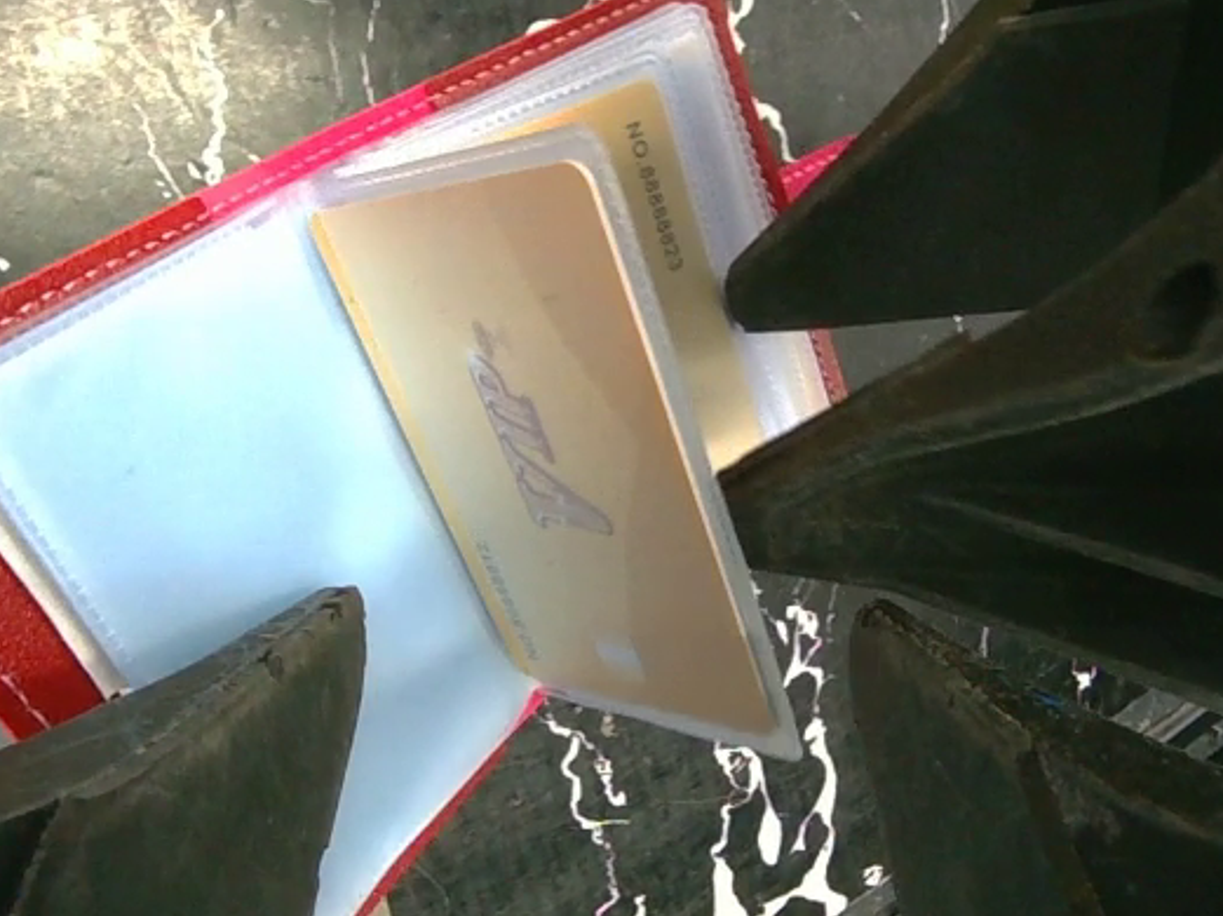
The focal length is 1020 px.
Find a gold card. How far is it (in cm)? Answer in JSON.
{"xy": [480, 278], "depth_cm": 12.7}
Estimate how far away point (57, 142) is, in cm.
13.7
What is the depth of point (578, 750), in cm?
20.4
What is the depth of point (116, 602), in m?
0.12
